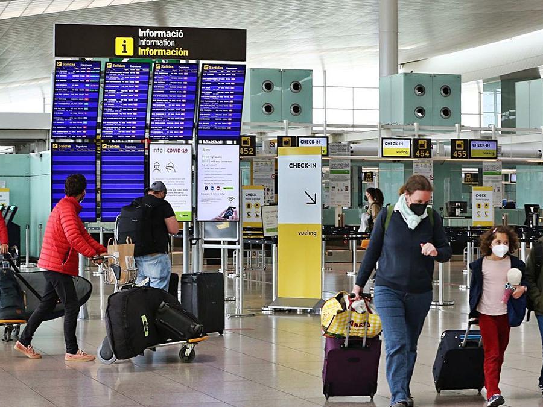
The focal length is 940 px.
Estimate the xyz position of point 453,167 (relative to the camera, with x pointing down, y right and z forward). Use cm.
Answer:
(-69, 345, 1788)

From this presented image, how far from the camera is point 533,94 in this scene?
1933cm

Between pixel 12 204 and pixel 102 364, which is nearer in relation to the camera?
pixel 102 364

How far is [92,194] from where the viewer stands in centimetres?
1077

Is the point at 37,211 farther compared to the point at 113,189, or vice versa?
the point at 37,211

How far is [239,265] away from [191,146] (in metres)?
1.52

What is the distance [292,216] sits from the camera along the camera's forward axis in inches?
452

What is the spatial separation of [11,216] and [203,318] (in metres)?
11.9

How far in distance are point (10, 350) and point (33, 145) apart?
61.1 ft

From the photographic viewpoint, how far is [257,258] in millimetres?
21655

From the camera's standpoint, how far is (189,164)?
10.9 metres

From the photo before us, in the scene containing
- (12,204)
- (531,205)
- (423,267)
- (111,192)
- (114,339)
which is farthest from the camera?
(12,204)

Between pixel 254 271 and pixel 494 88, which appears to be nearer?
pixel 254 271

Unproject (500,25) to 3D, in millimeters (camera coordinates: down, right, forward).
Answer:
(-4740, 6077, 25055)

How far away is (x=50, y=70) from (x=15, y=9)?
1098cm

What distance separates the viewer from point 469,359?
639 centimetres

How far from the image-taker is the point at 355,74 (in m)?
37.8

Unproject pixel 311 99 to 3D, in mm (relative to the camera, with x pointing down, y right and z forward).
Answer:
(-1831, 704, 16536)

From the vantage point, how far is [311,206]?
11.4m

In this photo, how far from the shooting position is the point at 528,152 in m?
18.4

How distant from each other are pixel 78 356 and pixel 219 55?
14.7 ft

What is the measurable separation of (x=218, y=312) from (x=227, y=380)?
2.59 m

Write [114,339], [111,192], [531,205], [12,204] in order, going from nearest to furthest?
1. [114,339]
2. [111,192]
3. [531,205]
4. [12,204]
